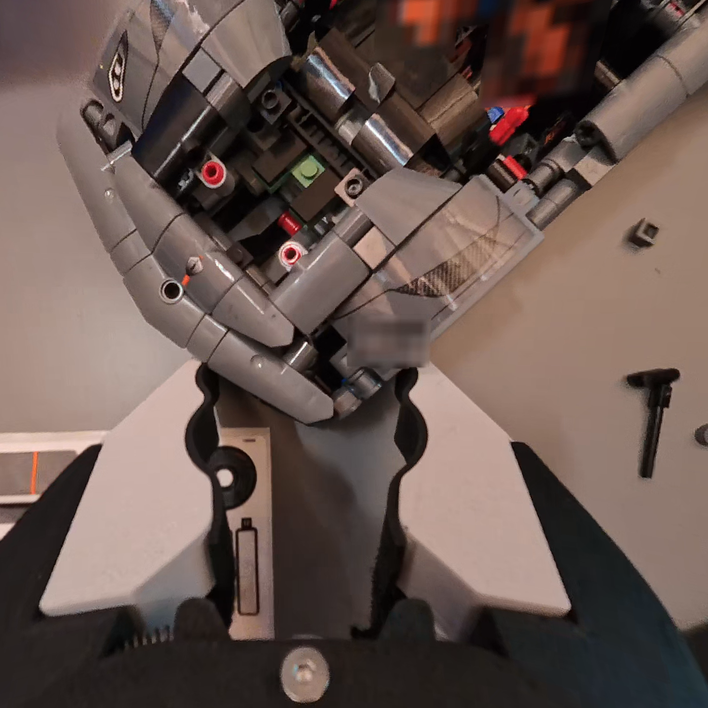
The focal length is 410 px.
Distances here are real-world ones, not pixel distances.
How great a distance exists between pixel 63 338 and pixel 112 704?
5.56 inches

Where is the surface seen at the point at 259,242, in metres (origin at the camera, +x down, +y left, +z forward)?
(-0.033, 0.030, 0.124)

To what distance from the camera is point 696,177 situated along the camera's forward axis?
7.21 inches

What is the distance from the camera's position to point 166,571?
0.192ft

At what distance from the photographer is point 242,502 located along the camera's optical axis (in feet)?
0.475

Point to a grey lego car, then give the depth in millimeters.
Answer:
(222, 230), 123 millimeters

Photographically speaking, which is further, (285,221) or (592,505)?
(592,505)

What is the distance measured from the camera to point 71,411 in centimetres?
14.1

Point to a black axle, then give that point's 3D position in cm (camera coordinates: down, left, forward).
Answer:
[653, 420], at (2.6, -10.9, 16.4)

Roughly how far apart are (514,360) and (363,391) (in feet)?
0.240

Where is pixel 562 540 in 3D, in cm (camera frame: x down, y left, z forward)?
(3.2, -3.4, 7.1)

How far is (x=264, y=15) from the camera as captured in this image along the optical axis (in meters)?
0.108

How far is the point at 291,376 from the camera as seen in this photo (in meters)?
0.114

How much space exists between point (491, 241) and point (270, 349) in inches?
2.54

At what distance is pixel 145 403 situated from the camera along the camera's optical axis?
96mm

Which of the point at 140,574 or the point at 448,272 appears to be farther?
the point at 448,272

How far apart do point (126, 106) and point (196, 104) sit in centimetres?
2.4

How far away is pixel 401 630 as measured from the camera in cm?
5.4

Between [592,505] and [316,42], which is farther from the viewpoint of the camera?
[592,505]
